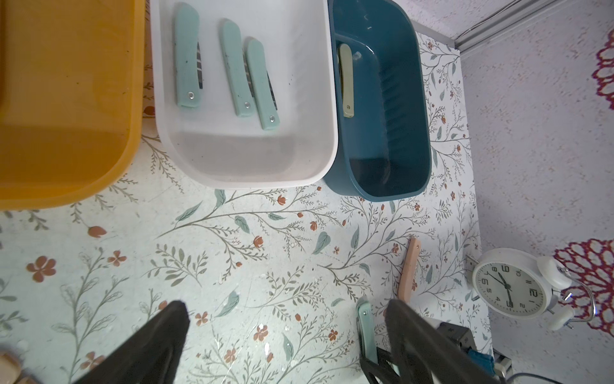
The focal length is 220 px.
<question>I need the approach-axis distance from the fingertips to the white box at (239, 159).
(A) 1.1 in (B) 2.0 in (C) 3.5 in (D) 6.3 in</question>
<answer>D</answer>
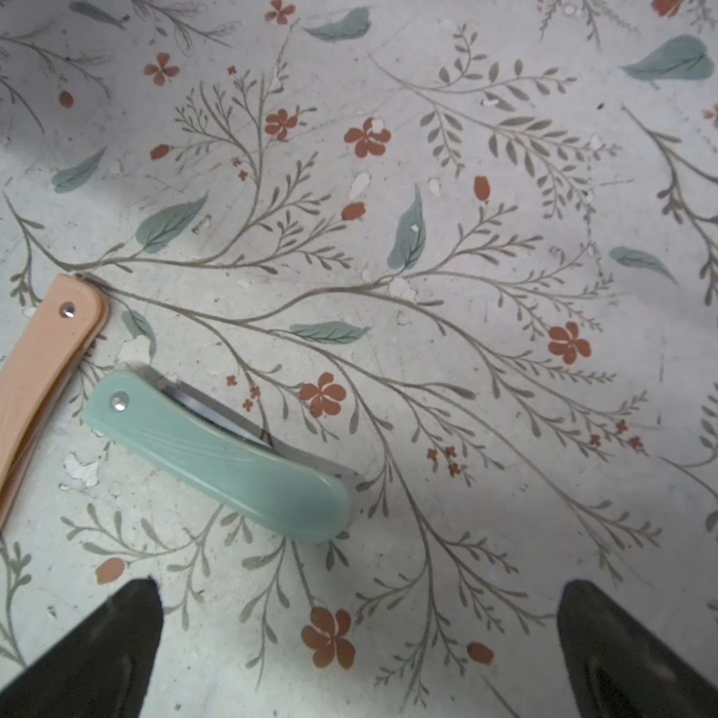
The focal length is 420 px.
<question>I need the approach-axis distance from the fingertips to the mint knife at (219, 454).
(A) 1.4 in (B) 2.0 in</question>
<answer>B</answer>
